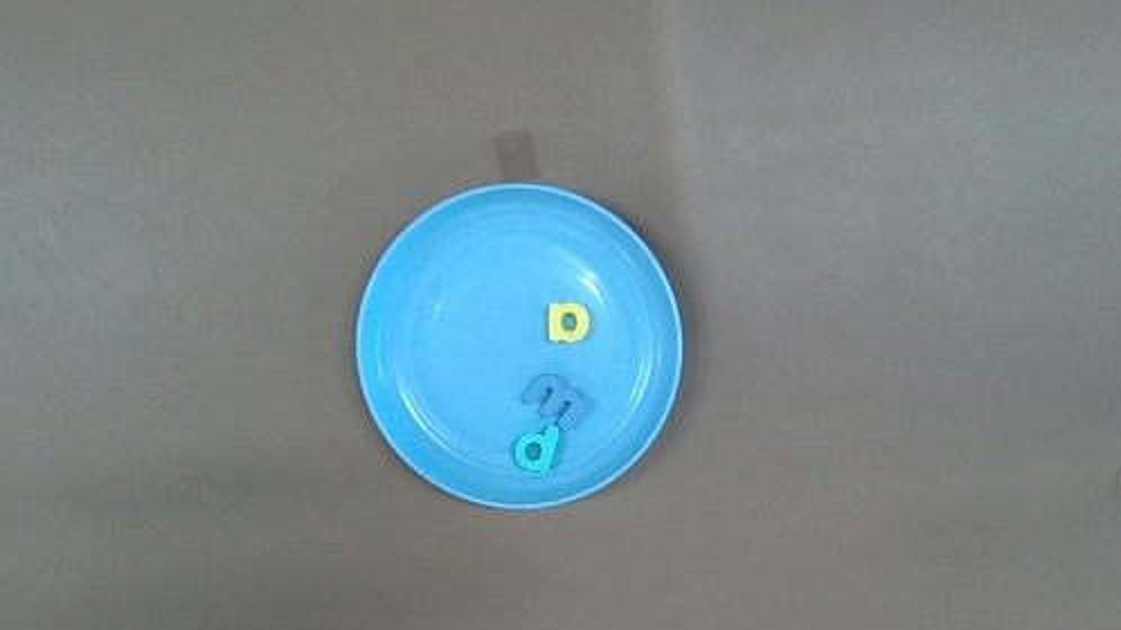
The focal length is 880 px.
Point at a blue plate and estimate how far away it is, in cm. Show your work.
Location: (518, 403)
Edges: (356, 346), (680, 346)
Apparent span = 680 - 356 = 324 px
Real span ≈ 19.7 cm
Distance = focal length · real span / apparent span = 880 · 19.7 / 324 = 53.5 cm
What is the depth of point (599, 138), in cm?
53.6
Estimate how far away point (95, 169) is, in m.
0.534
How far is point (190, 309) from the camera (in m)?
0.546
